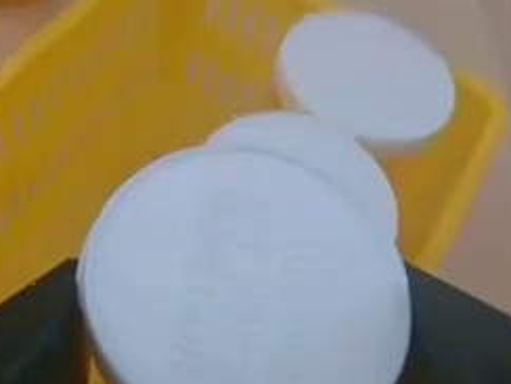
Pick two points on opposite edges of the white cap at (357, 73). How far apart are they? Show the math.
Real span ~ 4.9 cm
Endpoints: (287, 35), (447, 123)
Span in pixels = sqrt((447 - 287)**2 + (123 - 35)**2) = 183 px
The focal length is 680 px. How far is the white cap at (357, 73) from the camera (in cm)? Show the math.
Distance from the camera = focal length * real span / span in pixels = 680 * 4.9 / 183 = 18.2 cm
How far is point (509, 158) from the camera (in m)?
0.25
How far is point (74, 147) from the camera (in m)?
0.21
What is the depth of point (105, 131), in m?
0.22
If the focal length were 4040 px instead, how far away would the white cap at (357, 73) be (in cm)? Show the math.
Distance from the camera = focal length * real span / span in pixels = 4040 * 4.9 / 183 = 108.2 cm
